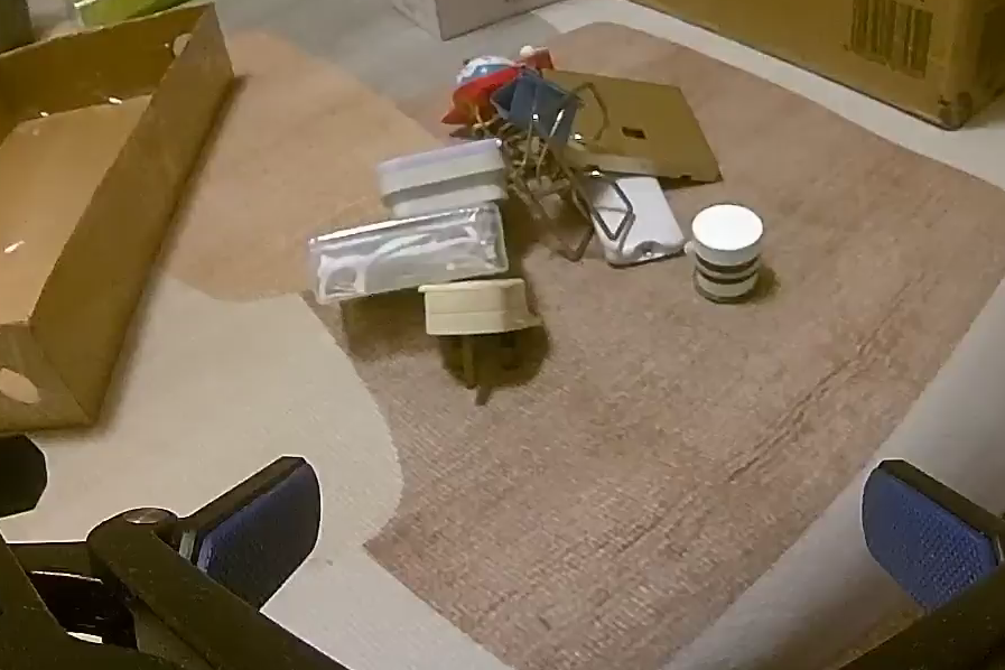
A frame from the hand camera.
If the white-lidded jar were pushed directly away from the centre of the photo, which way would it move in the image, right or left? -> Right
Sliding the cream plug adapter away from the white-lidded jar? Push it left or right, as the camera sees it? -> Left
